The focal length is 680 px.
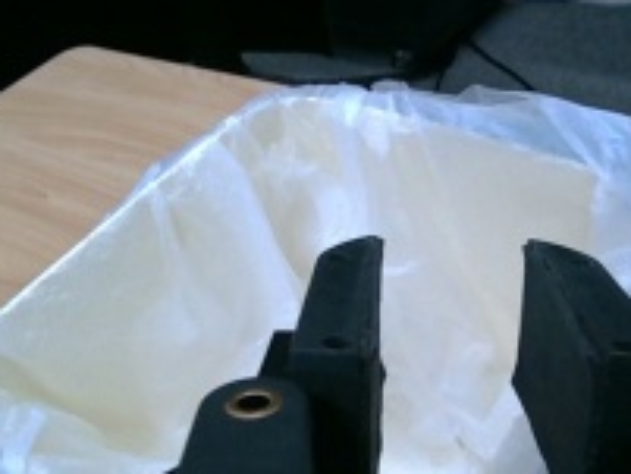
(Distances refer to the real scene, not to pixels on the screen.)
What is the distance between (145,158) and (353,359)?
18.47 inches

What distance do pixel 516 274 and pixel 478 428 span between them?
0.07 m

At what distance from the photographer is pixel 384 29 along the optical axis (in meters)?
1.59

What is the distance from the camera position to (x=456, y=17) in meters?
1.64

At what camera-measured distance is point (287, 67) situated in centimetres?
171.6

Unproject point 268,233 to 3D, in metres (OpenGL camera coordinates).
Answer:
(-0.017, 0.001, -0.265)

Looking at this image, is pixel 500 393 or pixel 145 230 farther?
pixel 500 393

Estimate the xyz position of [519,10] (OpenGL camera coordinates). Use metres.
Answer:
(0.555, 0.615, -1.812)

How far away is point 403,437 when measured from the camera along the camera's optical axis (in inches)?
10.97

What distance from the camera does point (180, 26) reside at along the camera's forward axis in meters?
1.46

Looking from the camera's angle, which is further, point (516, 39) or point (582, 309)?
point (516, 39)

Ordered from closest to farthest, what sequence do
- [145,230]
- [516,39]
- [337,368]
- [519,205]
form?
[337,368], [519,205], [145,230], [516,39]

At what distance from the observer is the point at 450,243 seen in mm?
244

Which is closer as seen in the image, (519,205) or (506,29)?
(519,205)

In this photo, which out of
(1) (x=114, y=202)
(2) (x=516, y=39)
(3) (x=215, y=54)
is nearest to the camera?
(1) (x=114, y=202)

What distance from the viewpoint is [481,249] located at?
236 millimetres

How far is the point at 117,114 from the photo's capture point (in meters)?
0.58

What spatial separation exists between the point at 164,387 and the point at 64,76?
1.578 feet

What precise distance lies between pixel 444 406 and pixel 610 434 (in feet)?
0.67

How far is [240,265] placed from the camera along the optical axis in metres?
0.26

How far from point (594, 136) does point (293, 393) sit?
155 millimetres

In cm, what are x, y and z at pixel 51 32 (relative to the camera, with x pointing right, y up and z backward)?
(-45.1, 35.3, -124.4)

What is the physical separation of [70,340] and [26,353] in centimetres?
1.4
